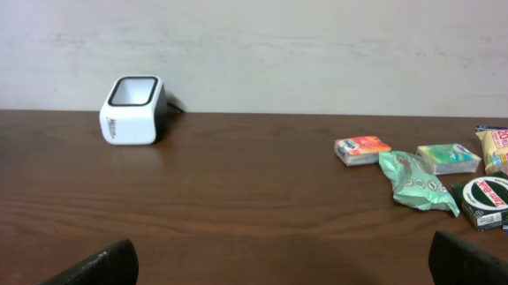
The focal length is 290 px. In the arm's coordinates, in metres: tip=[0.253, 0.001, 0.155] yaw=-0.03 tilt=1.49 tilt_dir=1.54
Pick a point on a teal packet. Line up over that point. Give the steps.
Teal packet: pixel (450, 158)
Where the gripper would land: below the picture
Offset right in the picture ≈ 0.256 m
Offset up in the picture ≈ 0.304 m
Picture right, in the arm's axes = (cos(yaw), sin(yaw)) = (cos(-0.03), sin(-0.03)) = (1.000, -0.030)
Picture up, in the arm's axes = (-sin(yaw), cos(yaw)) = (0.030, 1.000)
Move = offset right * picture right + offset up * picture up = 0.256 * (1.000, -0.030) + 0.304 * (0.030, 1.000) = (0.265, 0.296) m
New position = tip + move = (0.253, 0.001) + (0.265, 0.296) = (0.518, 0.297) m
Length of the move = sqrt(0.265^2 + 0.296^2) = 0.397 m
Lined up already (within 0.02 m)? 0.397 >= 0.02, so no
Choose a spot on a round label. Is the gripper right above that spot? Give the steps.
Round label: pixel (492, 198)
Where the gripper would land: below the picture
Offset right in the picture ≈ 0.257 m
Offset up in the picture ≈ 0.207 m
Picture right, in the arm's axes = (cos(yaw), sin(yaw)) = (cos(-0.03), sin(-0.03)) = (1.000, -0.030)
Picture up, in the arm's axes = (-sin(yaw), cos(yaw)) = (0.030, 1.000)
Move = offset right * picture right + offset up * picture up = 0.257 * (1.000, -0.030) + 0.207 * (0.030, 1.000) = (0.263, 0.199) m
New position = tip + move = (0.253, 0.001) + (0.263, 0.199) = (0.516, 0.200) m
Length of the move = sqrt(0.263^2 + 0.199^2) = 0.330 m
Lined up (within 0.02 m)? 0.330 >= 0.02, so no
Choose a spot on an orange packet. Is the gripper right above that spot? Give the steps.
Orange packet: pixel (361, 149)
Where the gripper would land: below the picture
Offset right in the picture ≈ 0.130 m
Offset up in the picture ≈ 0.328 m
Picture right, in the arm's axes = (cos(yaw), sin(yaw)) = (cos(-0.03), sin(-0.03)) = (1.000, -0.030)
Picture up, in the arm's axes = (-sin(yaw), cos(yaw)) = (0.030, 1.000)
Move = offset right * picture right + offset up * picture up = 0.130 * (1.000, -0.030) + 0.328 * (0.030, 1.000) = (0.140, 0.324) m
New position = tip + move = (0.253, 0.001) + (0.140, 0.324) = (0.393, 0.325) m
Length of the move = sqrt(0.140^2 + 0.324^2) = 0.353 m
Lined up (within 0.02 m)? 0.353 >= 0.02, so no
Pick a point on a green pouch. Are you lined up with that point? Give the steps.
Green pouch: pixel (417, 183)
Where the gripper would land: below the picture
Offset right in the picture ≈ 0.174 m
Offset up in the picture ≈ 0.229 m
Picture right, in the arm's axes = (cos(yaw), sin(yaw)) = (cos(-0.03), sin(-0.03)) = (1.000, -0.030)
Picture up, in the arm's axes = (-sin(yaw), cos(yaw)) = (0.030, 1.000)
Move = offset right * picture right + offset up * picture up = 0.174 * (1.000, -0.030) + 0.229 * (0.030, 1.000) = (0.181, 0.224) m
New position = tip + move = (0.253, 0.001) + (0.181, 0.224) = (0.434, 0.225) m
Length of the move = sqrt(0.181^2 + 0.224^2) = 0.288 m
Lined up (within 0.02 m)? 0.288 >= 0.02, so no
